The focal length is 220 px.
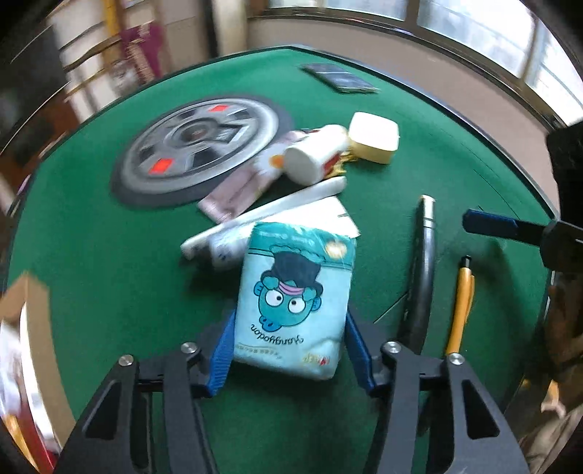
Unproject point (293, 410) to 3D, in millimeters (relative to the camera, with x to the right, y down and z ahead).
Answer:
(2, 89, 98)

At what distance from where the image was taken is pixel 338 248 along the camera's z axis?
10.7cm

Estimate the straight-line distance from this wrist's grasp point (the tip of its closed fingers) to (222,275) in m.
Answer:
0.047

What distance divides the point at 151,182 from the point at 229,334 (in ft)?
0.572

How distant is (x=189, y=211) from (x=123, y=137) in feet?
0.788

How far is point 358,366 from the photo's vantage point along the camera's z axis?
80 mm

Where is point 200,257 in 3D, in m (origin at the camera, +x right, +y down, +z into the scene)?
(-0.061, 0.008, 0.144)

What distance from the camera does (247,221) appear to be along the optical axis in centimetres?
14.0

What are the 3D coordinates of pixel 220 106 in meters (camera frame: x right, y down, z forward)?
(-0.097, -0.194, 0.258)

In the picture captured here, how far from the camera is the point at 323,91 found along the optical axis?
11.14 inches

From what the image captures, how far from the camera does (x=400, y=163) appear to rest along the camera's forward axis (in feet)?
0.642

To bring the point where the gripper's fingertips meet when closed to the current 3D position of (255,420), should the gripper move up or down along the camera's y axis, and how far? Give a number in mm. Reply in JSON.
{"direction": "down", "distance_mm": 61}

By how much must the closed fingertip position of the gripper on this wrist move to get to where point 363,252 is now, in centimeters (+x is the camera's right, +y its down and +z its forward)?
(4.9, -3.0, 1.6)

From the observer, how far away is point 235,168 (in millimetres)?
187

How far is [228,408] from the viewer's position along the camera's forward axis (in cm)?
9.7

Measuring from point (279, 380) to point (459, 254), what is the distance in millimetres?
162

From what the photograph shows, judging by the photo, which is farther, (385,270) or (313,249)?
(385,270)

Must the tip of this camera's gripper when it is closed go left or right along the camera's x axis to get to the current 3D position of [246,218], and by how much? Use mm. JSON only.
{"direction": "left", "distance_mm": 28}

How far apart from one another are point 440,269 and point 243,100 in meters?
0.313

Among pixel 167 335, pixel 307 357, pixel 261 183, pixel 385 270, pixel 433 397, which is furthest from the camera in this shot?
pixel 261 183

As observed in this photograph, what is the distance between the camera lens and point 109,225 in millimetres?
161

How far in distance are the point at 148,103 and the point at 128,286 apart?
1.288 ft

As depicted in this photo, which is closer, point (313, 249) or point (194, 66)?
point (313, 249)

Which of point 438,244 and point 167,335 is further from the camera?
point 438,244

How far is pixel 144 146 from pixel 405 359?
1.056 ft

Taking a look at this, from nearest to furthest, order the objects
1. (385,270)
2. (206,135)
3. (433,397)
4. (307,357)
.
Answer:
(433,397), (307,357), (385,270), (206,135)

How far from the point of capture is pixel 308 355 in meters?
0.093
